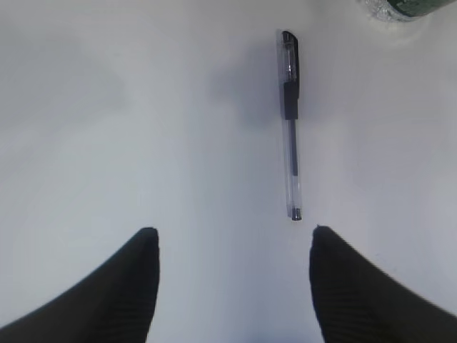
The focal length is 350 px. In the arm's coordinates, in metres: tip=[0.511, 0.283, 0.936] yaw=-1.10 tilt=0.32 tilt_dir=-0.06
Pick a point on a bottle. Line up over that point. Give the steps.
Bottle: pixel (393, 13)
Spot straight below the gripper: (198, 181)
Error right in the image ~ 0.148 m
Error up in the image ~ 0.130 m
Image right, in the arm's axes = (cos(yaw), sin(yaw)) = (cos(-1.10), sin(-1.10)) = (0.454, -0.891)
Image up, in the arm's axes = (-sin(yaw), cos(yaw)) = (0.891, 0.454)
Move = error right * image right + error up * image up = 0.148 * (0.454, -0.891) + 0.130 * (0.891, 0.454) = (0.183, -0.073) m
Goal = tip + move = (0.511, 0.283) + (0.183, -0.073) = (0.694, 0.210) m
Length of the move = sqrt(0.183**2 + (-0.073)**2) = 0.197 m
Already lined up (within 0.02 m)? 0.197 >= 0.02, so no
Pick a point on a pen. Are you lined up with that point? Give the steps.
Pen: pixel (290, 87)
Spot straight below the gripper: (198, 181)
Error right in the image ~ 0.073 m
Error up in the image ~ 0.075 m
Image right, in the arm's axes = (cos(yaw), sin(yaw)) = (cos(-1.10), sin(-1.10)) = (0.454, -0.891)
Image up, in the arm's axes = (-sin(yaw), cos(yaw)) = (0.891, 0.454)
Move = error right * image right + error up * image up = 0.073 * (0.454, -0.891) + 0.075 * (0.891, 0.454) = (0.100, -0.031) m
Goal = tip + move = (0.511, 0.283) + (0.100, -0.031) = (0.611, 0.252) m
Length of the move = sqrt(0.100**2 + (-0.031)**2) = 0.105 m
Lined up (within 0.02 m)? 0.105 >= 0.02, so no
